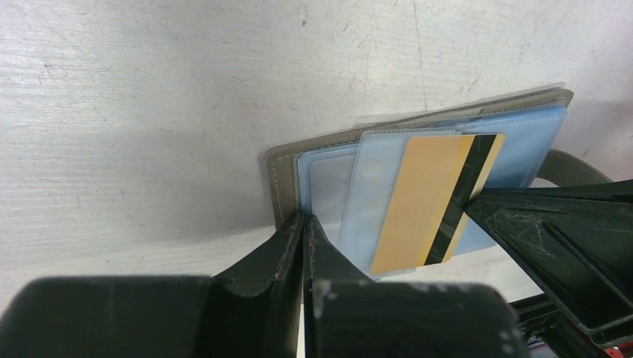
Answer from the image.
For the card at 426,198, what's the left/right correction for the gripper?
Right by 0.061m.

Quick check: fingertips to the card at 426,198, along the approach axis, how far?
0.015m.

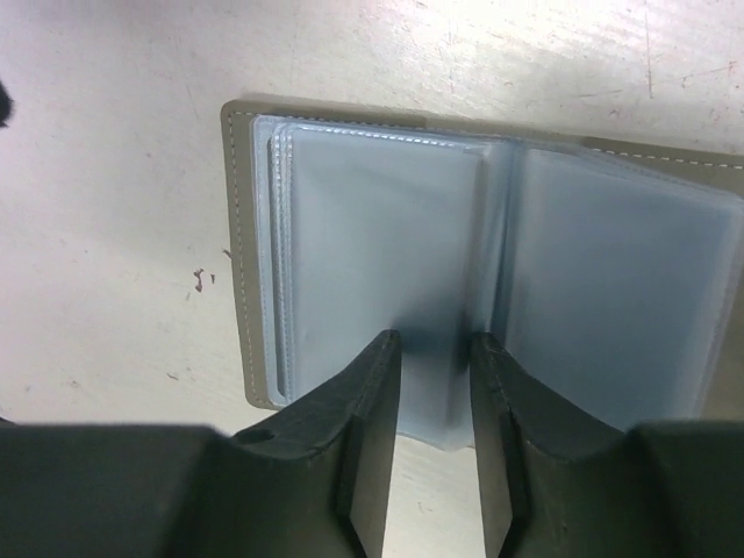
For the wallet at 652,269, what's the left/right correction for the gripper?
Right by 0.055m.

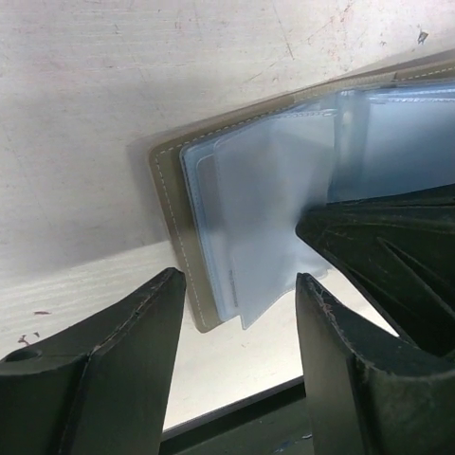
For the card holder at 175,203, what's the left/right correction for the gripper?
Left by 0.024m.

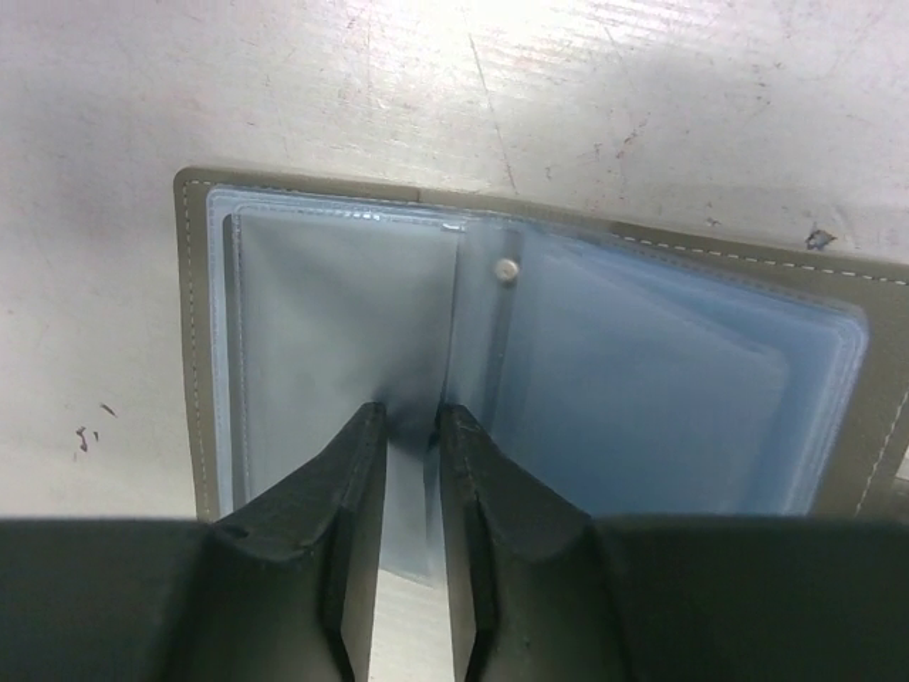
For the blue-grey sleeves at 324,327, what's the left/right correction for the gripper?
Left by 0.021m.

